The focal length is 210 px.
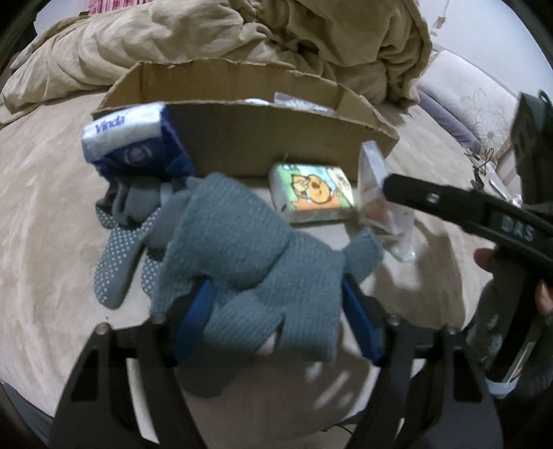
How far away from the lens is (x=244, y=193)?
10.1cm

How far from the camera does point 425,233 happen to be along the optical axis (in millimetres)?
191

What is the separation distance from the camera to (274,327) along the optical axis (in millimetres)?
90

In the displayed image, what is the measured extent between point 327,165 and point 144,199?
14.7cm

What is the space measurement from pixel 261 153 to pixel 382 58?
1.636 ft

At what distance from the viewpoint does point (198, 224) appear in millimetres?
87

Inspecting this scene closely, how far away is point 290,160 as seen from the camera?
0.541 feet

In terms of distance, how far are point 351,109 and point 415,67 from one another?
0.38 m

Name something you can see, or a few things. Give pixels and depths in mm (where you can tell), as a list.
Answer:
- blue tissue pack [134, 141]: 81 mm
- grey knit glove [249, 263]: 93 mm
- cartoon-printed pack [311, 193]: 147 mm
- pillow [484, 104]
- cardboard box [262, 138]: 139 mm

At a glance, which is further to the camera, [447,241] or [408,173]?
[408,173]

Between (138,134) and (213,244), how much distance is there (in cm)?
6.4

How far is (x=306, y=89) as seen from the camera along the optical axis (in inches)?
8.73

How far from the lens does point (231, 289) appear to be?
3.76 inches

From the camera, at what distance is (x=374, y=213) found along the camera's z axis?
15.0 cm

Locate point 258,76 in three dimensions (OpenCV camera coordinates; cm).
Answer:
(-1.9, -16.5, 19.6)

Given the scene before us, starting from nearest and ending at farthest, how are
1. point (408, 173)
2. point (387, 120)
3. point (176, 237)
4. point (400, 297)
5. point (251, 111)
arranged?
1. point (176, 237)
2. point (251, 111)
3. point (400, 297)
4. point (408, 173)
5. point (387, 120)

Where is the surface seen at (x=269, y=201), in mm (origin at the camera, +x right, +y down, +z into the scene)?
(-5, -17, 166)

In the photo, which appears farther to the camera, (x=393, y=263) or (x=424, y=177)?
(x=424, y=177)
